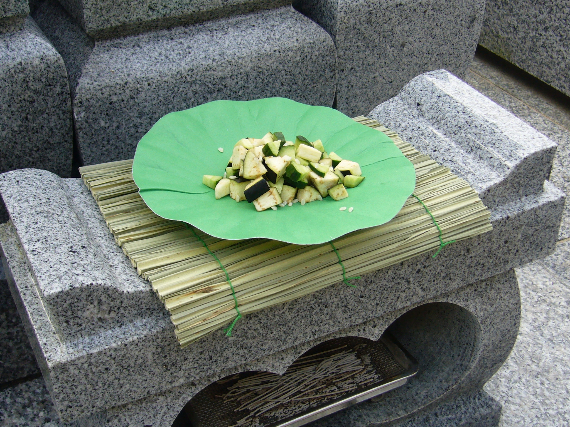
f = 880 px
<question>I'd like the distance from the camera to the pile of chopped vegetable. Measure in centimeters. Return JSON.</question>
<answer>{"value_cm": 72.7}</answer>
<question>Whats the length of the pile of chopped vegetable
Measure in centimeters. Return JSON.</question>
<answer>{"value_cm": 13.2}</answer>
